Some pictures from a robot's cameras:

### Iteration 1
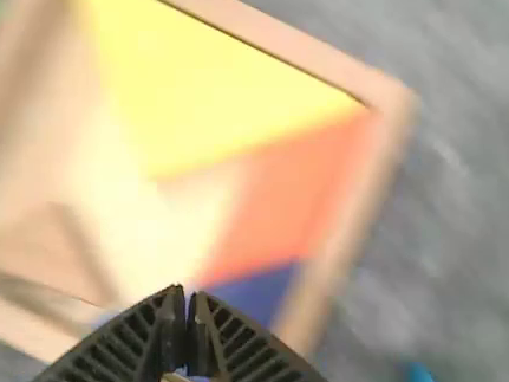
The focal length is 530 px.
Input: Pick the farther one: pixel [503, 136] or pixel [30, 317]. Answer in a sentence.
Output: Of the two, pixel [503, 136] and pixel [30, 317], the farther is pixel [503, 136].

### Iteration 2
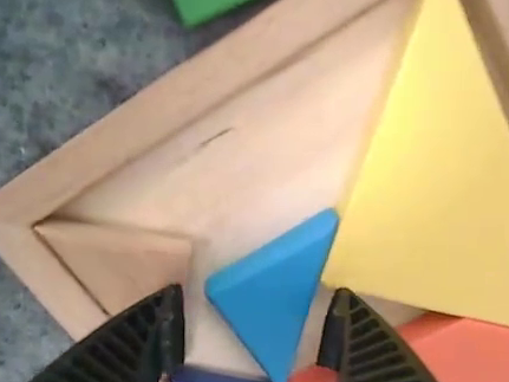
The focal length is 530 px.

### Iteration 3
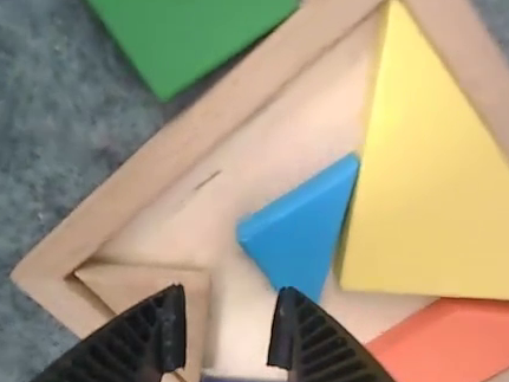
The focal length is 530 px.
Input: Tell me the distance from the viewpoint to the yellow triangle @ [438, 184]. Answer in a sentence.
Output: Seen from the camera, the yellow triangle @ [438, 184] lies at a depth of 0.129 metres.
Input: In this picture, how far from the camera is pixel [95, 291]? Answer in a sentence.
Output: By my estimate, pixel [95, 291] is 0.140 metres from the camera.
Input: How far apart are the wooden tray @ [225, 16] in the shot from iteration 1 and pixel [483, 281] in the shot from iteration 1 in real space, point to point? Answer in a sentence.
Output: Measured point to point, the wooden tray @ [225, 16] in the shot from iteration 1 and pixel [483, 281] in the shot from iteration 1 are 0.115 metres apart.
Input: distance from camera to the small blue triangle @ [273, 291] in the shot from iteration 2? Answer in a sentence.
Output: The distance between the lens and the small blue triangle @ [273, 291] in the shot from iteration 2 is 0.125 metres.
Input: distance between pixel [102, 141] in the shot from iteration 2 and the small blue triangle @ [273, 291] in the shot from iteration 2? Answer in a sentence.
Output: The estimated distance from the small blue triangle @ [273, 291] in the shot from iteration 2 to pixel [102, 141] in the shot from iteration 2 is 0.052 metres.
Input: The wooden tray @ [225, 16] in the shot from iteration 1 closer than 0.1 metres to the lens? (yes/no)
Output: no
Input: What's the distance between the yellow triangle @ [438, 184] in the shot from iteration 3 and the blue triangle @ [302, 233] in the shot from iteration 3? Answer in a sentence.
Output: The estimated distance from the blue triangle @ [302, 233] in the shot from iteration 3 to the yellow triangle @ [438, 184] in the shot from iteration 3 is 0.034 metres.
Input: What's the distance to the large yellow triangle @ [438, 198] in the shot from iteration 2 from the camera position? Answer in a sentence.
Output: In camera coordinates, the large yellow triangle @ [438, 198] in the shot from iteration 2 has a depth of 0.121 metres.
